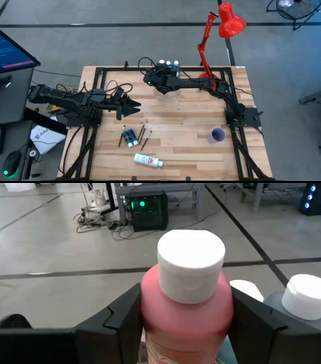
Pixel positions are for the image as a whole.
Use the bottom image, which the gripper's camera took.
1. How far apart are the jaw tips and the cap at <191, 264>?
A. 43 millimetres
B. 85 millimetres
A
